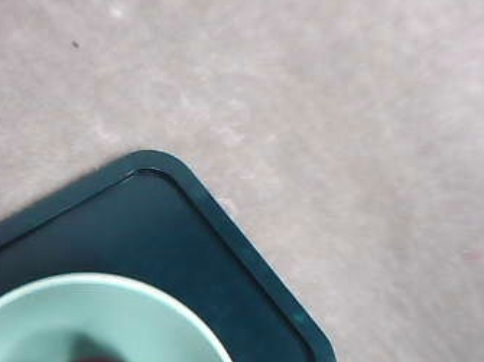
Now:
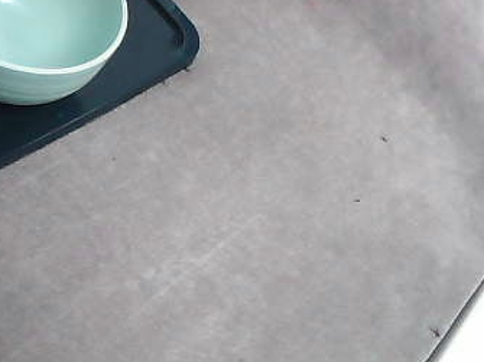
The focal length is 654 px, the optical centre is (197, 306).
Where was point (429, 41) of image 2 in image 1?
out of view
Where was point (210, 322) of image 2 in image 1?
out of view
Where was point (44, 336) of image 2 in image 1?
out of view
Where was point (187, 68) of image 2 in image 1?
out of view
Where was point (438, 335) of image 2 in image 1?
out of view
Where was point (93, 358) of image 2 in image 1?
out of view
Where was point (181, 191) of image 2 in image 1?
out of view
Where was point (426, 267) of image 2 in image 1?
out of view
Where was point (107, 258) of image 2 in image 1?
out of view
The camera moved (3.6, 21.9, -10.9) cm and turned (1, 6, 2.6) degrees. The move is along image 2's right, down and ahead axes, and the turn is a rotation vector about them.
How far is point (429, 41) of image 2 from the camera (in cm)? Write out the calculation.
In image 1: out of view, so can't triangulate
Depth by eye ≈ 59.3 cm
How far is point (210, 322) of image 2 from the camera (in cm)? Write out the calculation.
In image 1: out of view, so can't triangulate
Depth by eye ≈ 37.6 cm
